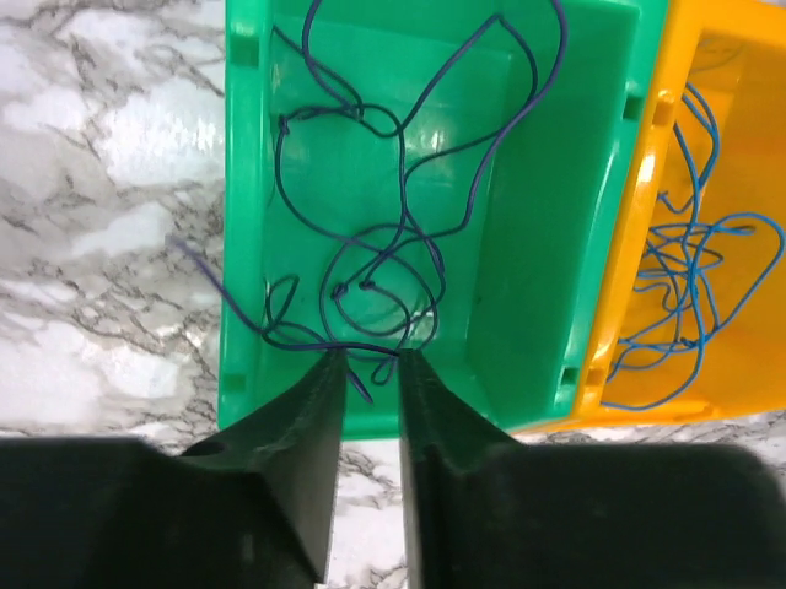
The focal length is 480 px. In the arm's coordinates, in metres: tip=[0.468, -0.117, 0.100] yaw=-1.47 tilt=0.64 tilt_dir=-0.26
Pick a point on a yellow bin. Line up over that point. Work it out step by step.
Yellow bin: pixel (725, 46)
Going straight down, the gripper lands at: (340, 298)
Offset right in the picture ≈ 0.117 m
Offset up in the picture ≈ 0.096 m
Picture right, in the arm's axes = (cos(yaw), sin(yaw)) = (cos(-1.47), sin(-1.47)) = (0.101, -0.995)
Picture up, in the arm's axes = (-sin(yaw), cos(yaw)) = (0.995, 0.101)
Move = offset right * picture right + offset up * picture up = 0.117 * (0.101, -0.995) + 0.096 * (0.995, 0.101) = (0.107, -0.107) m
Target = tip + move = (0.468, -0.117) + (0.107, -0.107) = (0.575, -0.224) m
Distance to move = sqrt(0.107^2 + (-0.107)^2) = 0.151 m
Lined up to begin with (within 0.02 m)? 0.151 >= 0.02, so no
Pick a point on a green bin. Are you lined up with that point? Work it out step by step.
Green bin: pixel (525, 264)
Going straight down, the gripper lands at: (340, 298)
Offset right in the picture ≈ 0.067 m
Offset up in the picture ≈ 0.020 m
Picture right, in the arm's axes = (cos(yaw), sin(yaw)) = (cos(-1.47), sin(-1.47)) = (0.101, -0.995)
Picture up, in the arm's axes = (-sin(yaw), cos(yaw)) = (0.995, 0.101)
Move = offset right * picture right + offset up * picture up = 0.067 * (0.101, -0.995) + 0.020 * (0.995, 0.101) = (0.027, -0.065) m
Target = tip + move = (0.468, -0.117) + (0.027, -0.065) = (0.495, -0.182) m
Distance to move = sqrt(0.027^2 + (-0.065)^2) = 0.070 m
Lined up (within 0.02 m)? 0.070 >= 0.02, so no
